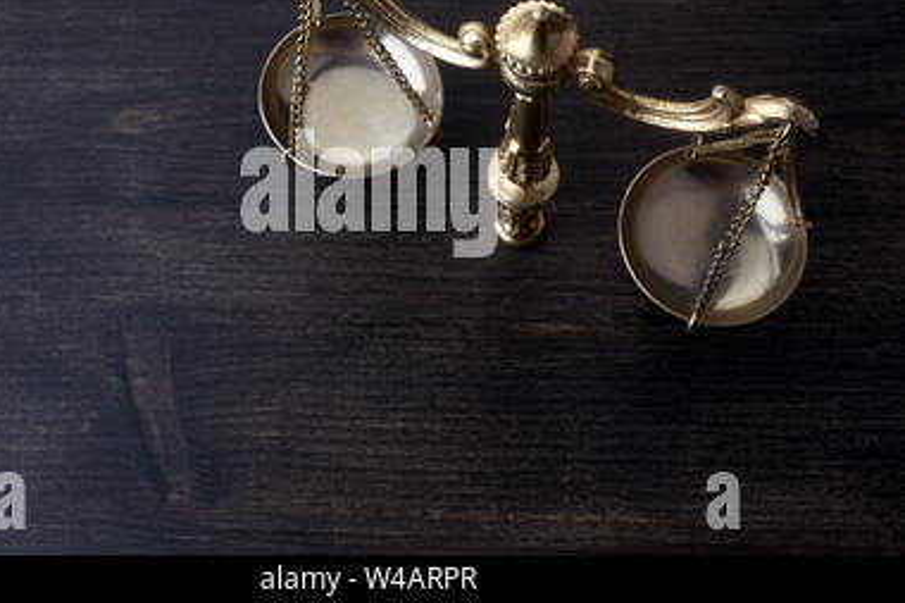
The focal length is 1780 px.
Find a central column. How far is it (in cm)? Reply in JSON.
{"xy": [527, 120], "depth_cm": 74.0}
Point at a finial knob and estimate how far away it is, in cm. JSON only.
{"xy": [534, 44], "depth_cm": 67.8}
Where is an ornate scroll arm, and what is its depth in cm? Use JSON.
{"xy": [687, 110], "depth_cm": 69.8}
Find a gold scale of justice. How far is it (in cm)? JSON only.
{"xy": [668, 208], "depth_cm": 81.4}
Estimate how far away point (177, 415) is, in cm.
81.5
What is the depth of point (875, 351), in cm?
80.7
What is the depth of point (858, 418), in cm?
80.1
